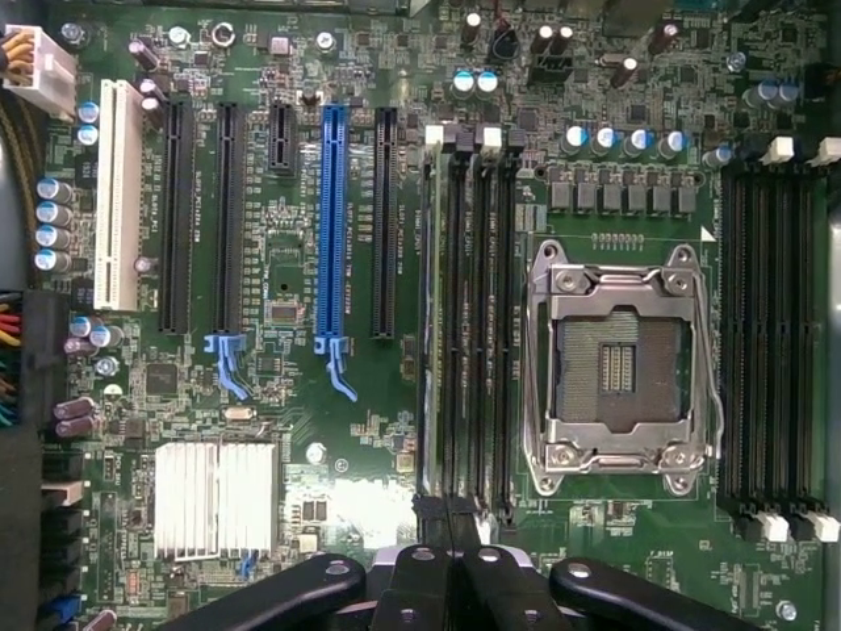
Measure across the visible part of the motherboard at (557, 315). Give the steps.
Real span ≈ 30.8 cm
Opposite edges: (72, 315), (825, 315)
Span in the image = 825 - 72 = 753 px
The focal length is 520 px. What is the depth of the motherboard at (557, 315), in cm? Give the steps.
Depth = focal length * real span / span in the image = 520 * 30.8 / 753 = 21.3 cm
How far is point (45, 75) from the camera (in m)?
0.186
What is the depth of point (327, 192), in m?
0.202
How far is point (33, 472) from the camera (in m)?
0.176
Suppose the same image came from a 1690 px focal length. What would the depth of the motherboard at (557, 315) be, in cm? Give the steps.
Depth = focal length * real span / span in the image = 1690 * 30.8 / 753 = 69.1 cm
